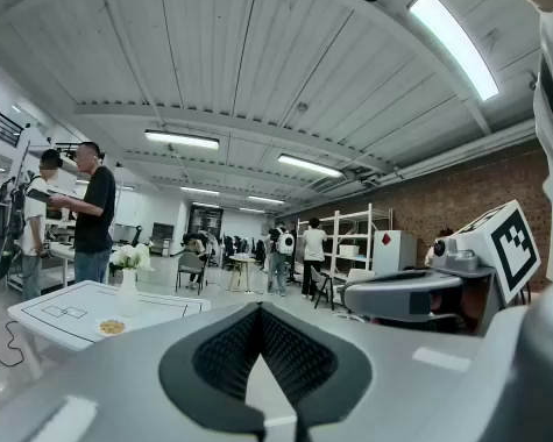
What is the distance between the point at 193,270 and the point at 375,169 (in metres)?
4.078

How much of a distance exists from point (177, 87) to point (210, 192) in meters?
3.412

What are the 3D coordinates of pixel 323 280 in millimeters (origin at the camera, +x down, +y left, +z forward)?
(1217, -956, 3447)

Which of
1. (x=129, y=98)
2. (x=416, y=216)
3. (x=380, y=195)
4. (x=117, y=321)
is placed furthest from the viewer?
(x=380, y=195)

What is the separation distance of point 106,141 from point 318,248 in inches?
194.90

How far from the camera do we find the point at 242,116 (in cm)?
237.4

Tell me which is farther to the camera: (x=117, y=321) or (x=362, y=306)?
(x=117, y=321)

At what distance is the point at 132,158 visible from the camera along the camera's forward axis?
10.996ft

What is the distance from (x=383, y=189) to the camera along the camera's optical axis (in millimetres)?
3583

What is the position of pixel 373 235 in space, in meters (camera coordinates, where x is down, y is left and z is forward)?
(0.281, -1.843, 3.160)

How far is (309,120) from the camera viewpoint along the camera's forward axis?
2.386m

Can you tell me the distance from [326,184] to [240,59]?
3499 mm

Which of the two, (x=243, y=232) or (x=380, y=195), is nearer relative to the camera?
(x=380, y=195)

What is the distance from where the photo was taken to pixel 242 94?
1.921m

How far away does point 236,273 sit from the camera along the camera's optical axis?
165.17 inches

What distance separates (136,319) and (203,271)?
2.807 metres

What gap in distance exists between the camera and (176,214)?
4.844 metres

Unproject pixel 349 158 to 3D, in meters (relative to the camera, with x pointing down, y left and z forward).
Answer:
(-1.120, -1.346, 2.994)

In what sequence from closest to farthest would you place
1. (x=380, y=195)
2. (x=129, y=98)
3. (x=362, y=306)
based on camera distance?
1. (x=362, y=306)
2. (x=129, y=98)
3. (x=380, y=195)

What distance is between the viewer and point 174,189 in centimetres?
486.2

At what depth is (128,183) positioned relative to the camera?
440.6 cm

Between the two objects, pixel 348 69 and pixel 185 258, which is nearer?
pixel 348 69

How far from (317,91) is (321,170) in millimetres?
1530
